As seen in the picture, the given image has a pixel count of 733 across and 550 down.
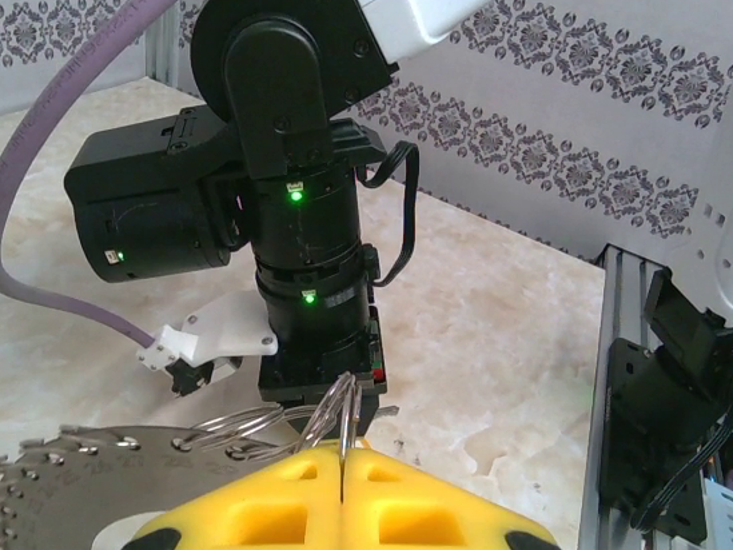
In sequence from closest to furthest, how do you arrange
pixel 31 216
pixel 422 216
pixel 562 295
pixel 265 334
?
pixel 265 334 → pixel 31 216 → pixel 562 295 → pixel 422 216

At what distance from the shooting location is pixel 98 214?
0.725 feet

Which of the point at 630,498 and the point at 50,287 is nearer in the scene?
the point at 630,498

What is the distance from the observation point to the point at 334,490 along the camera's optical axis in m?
0.074

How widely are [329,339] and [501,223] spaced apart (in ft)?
1.733

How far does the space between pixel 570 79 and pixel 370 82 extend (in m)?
0.520

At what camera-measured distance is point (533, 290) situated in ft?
1.873

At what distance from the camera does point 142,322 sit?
39.8 cm

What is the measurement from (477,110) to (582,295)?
0.274 m

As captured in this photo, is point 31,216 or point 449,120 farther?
point 449,120

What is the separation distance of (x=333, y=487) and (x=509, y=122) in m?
0.673

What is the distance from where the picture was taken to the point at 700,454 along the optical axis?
1.288 feet

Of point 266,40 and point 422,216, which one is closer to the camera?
point 266,40

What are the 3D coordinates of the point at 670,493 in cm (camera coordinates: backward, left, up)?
(-36.8, -21.0, -15.1)

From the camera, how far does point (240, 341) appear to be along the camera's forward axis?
0.282m

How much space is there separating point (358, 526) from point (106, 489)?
0.299 feet

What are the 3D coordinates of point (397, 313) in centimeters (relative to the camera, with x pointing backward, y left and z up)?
(-48.4, -2.8, -3.5)

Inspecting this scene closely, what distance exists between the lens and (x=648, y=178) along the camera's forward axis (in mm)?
646

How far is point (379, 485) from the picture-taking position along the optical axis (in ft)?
0.249

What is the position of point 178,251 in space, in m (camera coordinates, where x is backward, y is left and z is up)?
(-0.233, 0.085, 0.011)

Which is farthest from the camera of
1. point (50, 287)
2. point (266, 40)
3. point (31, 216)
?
point (31, 216)

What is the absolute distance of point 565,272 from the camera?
0.616 meters

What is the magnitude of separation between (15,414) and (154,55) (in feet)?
2.235
